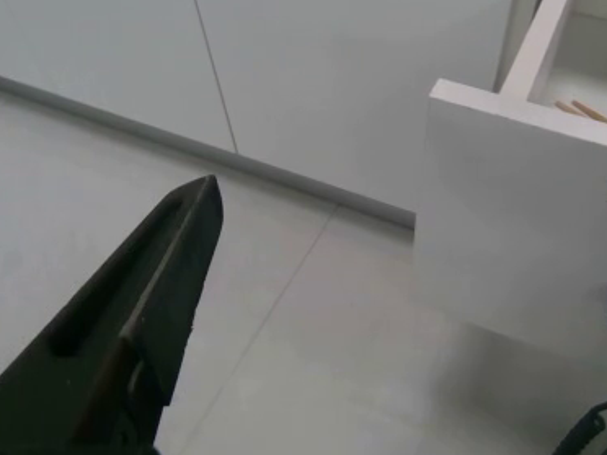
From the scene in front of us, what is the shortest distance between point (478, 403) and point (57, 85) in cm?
79.6

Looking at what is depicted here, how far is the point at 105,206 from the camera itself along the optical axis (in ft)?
3.01

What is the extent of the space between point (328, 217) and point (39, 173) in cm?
49.8

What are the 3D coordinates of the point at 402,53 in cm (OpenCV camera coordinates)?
(10.1, -18.2, 55.4)

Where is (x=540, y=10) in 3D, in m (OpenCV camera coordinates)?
(0.172, -0.159, 0.373)

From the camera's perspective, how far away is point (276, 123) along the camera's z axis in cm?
73.4

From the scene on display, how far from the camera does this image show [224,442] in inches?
26.38

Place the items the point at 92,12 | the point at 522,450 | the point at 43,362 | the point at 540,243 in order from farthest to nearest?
the point at 92,12
the point at 522,450
the point at 540,243
the point at 43,362

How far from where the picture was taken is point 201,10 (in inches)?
25.59

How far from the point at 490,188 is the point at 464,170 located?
1.8cm

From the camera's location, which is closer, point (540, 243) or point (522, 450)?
point (540, 243)

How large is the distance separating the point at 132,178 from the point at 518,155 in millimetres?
787

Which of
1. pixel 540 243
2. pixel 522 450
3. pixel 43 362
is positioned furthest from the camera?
pixel 522 450

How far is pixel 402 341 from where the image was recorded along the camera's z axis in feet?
2.35

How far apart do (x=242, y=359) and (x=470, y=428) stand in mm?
303

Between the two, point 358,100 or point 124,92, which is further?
point 124,92

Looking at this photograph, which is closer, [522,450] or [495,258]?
[495,258]

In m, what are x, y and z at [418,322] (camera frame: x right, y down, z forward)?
(0.154, 0.127, 0.728)

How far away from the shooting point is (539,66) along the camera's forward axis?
1.089 feet

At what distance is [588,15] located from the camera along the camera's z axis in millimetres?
573

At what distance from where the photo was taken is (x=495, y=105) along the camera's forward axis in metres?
0.26

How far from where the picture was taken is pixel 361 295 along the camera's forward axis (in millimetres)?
766

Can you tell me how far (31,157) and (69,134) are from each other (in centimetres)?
7.2
